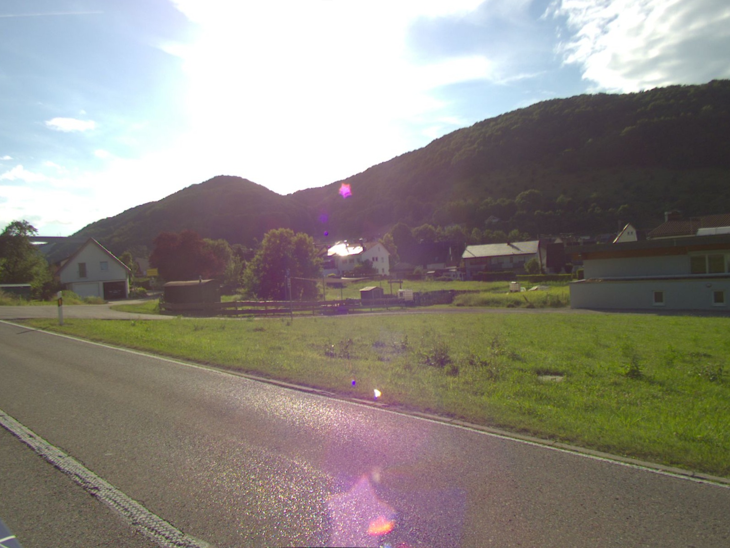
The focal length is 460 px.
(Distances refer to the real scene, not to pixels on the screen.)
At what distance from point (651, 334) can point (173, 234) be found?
224ft

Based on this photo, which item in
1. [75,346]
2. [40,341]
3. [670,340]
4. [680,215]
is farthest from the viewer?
[680,215]

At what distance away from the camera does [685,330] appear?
60.7ft

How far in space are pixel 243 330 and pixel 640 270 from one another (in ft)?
101

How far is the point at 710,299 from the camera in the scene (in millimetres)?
30781

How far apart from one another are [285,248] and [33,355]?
4820 centimetres

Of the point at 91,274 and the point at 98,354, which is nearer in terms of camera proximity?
the point at 98,354

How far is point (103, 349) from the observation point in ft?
30.4

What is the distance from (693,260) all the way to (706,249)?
1.09 m

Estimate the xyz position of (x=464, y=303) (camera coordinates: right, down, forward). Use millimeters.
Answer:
(8968, 2652, 42220)

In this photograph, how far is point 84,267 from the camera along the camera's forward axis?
6098cm

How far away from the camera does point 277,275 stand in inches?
2126

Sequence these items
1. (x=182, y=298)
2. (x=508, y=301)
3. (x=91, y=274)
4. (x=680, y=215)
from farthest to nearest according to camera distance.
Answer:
1. (x=91, y=274)
2. (x=680, y=215)
3. (x=508, y=301)
4. (x=182, y=298)

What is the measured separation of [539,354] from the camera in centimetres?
1012

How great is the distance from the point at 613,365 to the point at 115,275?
6721 cm

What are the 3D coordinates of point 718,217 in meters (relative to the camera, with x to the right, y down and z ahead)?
(37.66, -5.93, 51.89)

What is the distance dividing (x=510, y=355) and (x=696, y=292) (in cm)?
2817

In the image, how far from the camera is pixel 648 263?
34.9 m

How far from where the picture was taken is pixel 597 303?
34.8 m

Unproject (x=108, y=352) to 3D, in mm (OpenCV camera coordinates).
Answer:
(-5221, 1543, 8874)

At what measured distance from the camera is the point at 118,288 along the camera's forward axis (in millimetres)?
58395

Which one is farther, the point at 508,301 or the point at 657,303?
the point at 508,301

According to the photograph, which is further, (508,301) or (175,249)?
(175,249)
